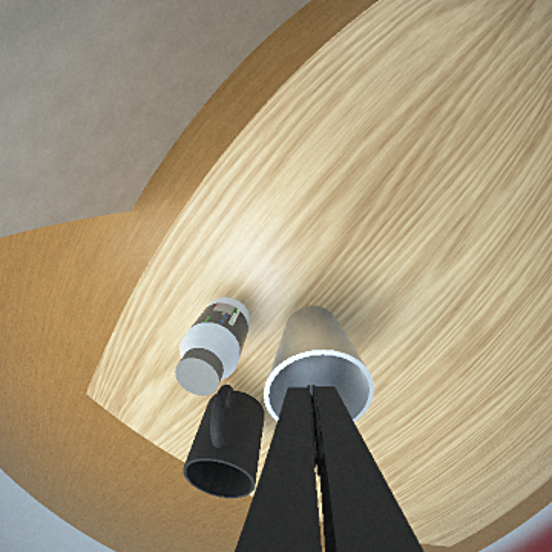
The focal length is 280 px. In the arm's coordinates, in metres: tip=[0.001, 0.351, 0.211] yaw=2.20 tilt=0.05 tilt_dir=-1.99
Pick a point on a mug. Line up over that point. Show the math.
Mug: at (230, 450)
Going straight down, the gripper lands at: (303, 294)
Error right in the picture ≈ -0.058 m
Error up in the picture ≈ -0.110 m
Picture right, in the arm's axes = (cos(yaw), sin(yaw)) = (cos(2.20), sin(2.20)) = (-0.589, 0.808)
Picture up, in the arm's axes = (-sin(yaw), cos(yaw)) = (-0.808, -0.589)
Move = error right × picture right + error up × picture up = -0.058 × (-0.589, 0.808) + (-0.110) × (-0.808, -0.589) = (0.123, 0.018) m
Target = tip + move = (0.001, 0.351) + (0.123, 0.018) = (0.124, 0.369) m
Distance to move = √(0.123² + 0.018²) = 0.124 m
Lined up before the move (within 0.02 m)? 0.124 ≥ 0.02, so no
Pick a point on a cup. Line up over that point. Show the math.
Cup: at (319, 367)
Going straight down, the gripper lands at: (303, 294)
Error right in the picture ≈ 0.015 m
Error up in the picture ≈ -0.057 m
Picture right, in the arm's axes = (cos(yaw), sin(yaw)) = (cos(2.20), sin(2.20)) = (-0.589, 0.808)
Picture up, in the arm's axes = (-sin(yaw), cos(yaw)) = (-0.808, -0.589)
Move = error right × picture right + error up × picture up = 0.015 × (-0.589, 0.808) + (-0.057) × (-0.808, -0.589) = (0.037, 0.046) m
Target = tip + move = (0.001, 0.351) + (0.037, 0.046) = (0.038, 0.397) m
Distance to move = √(0.037² + 0.046²) = 0.059 m
Lined up before the move (within 0.02 m)? 0.059 ≥ 0.02, so no
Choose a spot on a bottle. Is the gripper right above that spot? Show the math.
Bottle: at (212, 345)
Going straight down, the gripper lands at: (303, 294)
Error right in the picture ≈ -0.061 m
Error up in the picture ≈ -0.010 m
Picture right, in the arm's axes = (cos(yaw), sin(yaw)) = (cos(2.20), sin(2.20)) = (-0.589, 0.808)
Picture up, in the arm's axes = (-sin(yaw), cos(yaw)) = (-0.808, -0.589)
Move = error right × picture right + error up × picture up = -0.061 × (-0.589, 0.808) + (-0.010) × (-0.808, -0.589) = (0.044, -0.043) m
Target = tip + move = (0.001, 0.351) + (0.044, -0.043) = (0.045, 0.308) m
Distance to move = √(0.044² + (-0.043)²) = 0.062 m
Lined up (within 0.02 m)? 0.062 ≥ 0.02, so no
